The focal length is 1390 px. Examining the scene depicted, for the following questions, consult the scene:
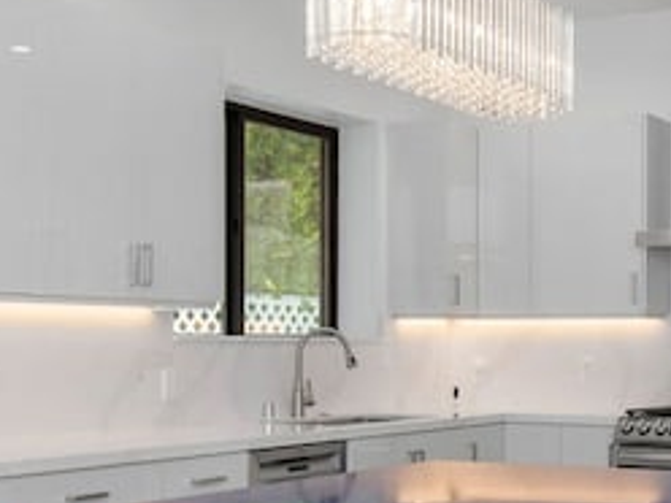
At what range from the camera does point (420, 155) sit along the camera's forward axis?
6509 millimetres

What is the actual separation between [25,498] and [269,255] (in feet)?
7.77

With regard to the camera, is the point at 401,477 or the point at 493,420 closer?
the point at 401,477

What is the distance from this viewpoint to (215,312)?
566cm

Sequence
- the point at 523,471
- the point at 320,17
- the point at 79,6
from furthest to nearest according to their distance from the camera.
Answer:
the point at 79,6
the point at 523,471
the point at 320,17

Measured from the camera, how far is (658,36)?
6.54m

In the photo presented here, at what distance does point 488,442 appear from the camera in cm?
615

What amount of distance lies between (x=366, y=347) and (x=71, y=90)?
2406mm

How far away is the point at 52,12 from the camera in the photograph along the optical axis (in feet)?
14.5

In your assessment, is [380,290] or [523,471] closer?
[523,471]

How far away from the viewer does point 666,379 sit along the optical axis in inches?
251

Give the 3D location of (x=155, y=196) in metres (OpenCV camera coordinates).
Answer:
(-0.61, -0.18, 4.82)

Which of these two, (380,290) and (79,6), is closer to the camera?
(79,6)

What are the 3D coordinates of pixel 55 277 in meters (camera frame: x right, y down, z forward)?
(-0.87, 0.08, 4.42)

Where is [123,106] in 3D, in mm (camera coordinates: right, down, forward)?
(-692, -471, 4680)

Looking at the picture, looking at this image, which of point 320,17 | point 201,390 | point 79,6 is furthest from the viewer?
point 201,390

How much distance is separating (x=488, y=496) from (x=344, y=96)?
3.62 m

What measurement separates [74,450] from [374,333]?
239cm

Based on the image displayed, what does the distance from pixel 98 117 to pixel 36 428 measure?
3.49 ft

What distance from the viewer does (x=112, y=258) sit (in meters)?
4.64

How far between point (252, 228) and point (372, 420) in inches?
39.4

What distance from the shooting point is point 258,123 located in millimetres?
6000

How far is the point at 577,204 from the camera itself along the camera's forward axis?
20.6 ft
